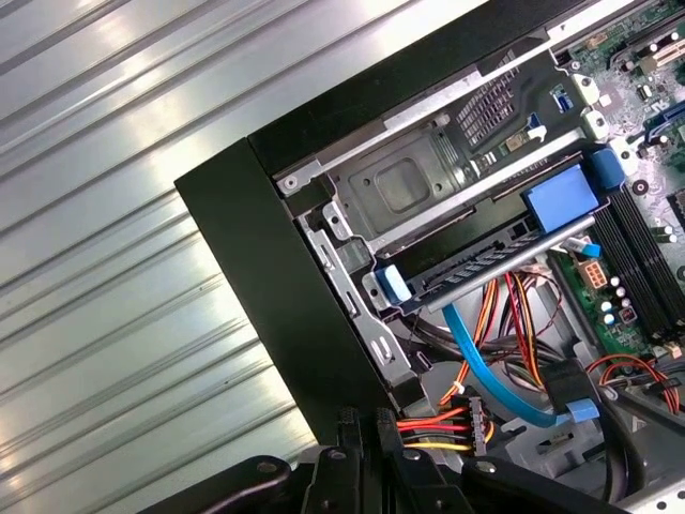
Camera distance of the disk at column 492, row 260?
About 20 cm.

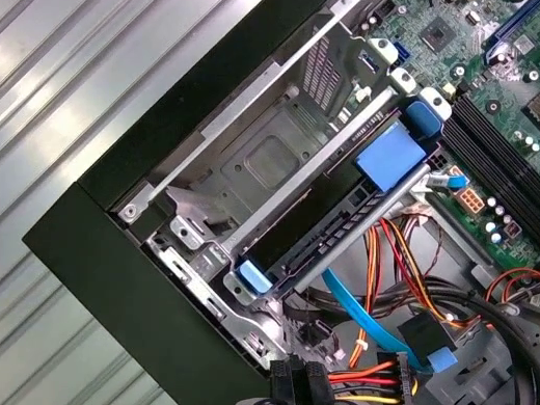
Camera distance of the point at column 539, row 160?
About 32 cm.

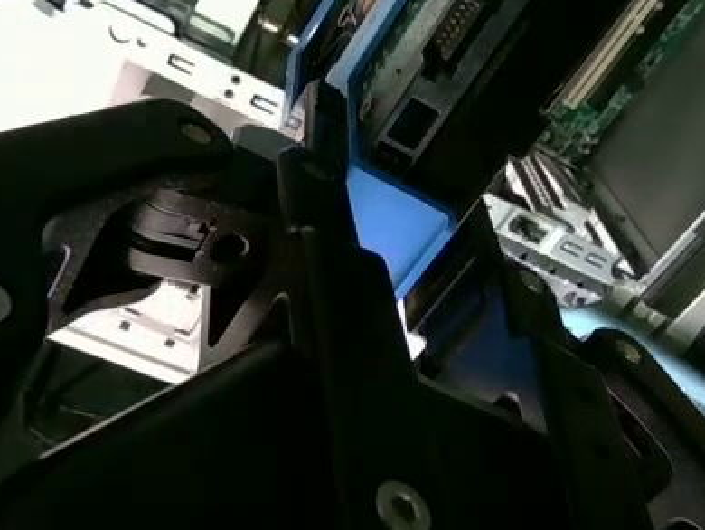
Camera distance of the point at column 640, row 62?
About 46 cm.

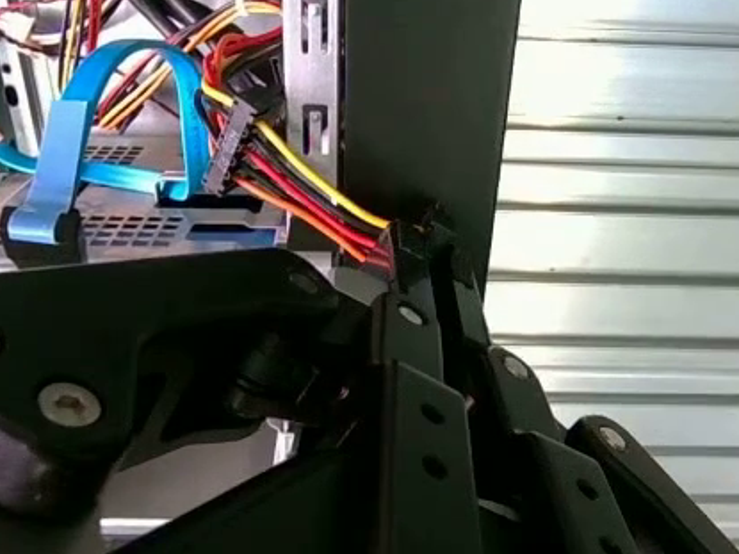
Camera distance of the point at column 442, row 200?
About 17 cm.

